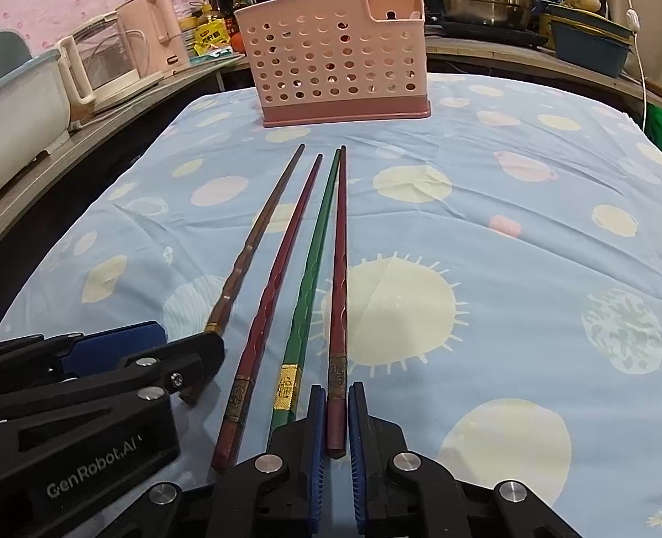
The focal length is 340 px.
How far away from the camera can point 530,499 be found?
0.054 m

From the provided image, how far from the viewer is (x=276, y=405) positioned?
12.2cm

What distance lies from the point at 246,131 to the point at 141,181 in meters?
0.132

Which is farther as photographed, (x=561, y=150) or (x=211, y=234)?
(x=561, y=150)

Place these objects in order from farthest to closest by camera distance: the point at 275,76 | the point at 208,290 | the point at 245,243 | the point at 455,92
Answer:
the point at 455,92 > the point at 275,76 > the point at 245,243 > the point at 208,290

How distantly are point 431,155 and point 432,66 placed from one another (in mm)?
559

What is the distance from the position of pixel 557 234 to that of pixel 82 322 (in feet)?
1.000

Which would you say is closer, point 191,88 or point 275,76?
point 275,76

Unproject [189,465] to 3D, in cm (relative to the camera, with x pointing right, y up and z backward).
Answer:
(-5.7, -7.5, -11.0)

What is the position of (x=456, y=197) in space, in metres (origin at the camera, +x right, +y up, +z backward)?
(0.079, 0.047, -0.206)

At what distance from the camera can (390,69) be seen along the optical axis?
29.2 centimetres

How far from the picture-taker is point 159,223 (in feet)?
0.814

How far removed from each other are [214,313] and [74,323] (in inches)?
4.70

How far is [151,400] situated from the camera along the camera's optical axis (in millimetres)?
67

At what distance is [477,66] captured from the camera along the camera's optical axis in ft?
2.001

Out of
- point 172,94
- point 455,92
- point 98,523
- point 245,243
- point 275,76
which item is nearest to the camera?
point 98,523

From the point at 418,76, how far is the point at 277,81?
145mm

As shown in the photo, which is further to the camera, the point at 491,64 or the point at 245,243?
the point at 491,64

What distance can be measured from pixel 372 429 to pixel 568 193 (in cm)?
21.7

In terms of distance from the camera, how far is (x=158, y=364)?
0.300ft

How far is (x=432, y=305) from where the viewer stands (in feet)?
0.486

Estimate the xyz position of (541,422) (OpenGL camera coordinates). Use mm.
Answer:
(78, -54, -100)

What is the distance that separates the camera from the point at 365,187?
228 millimetres
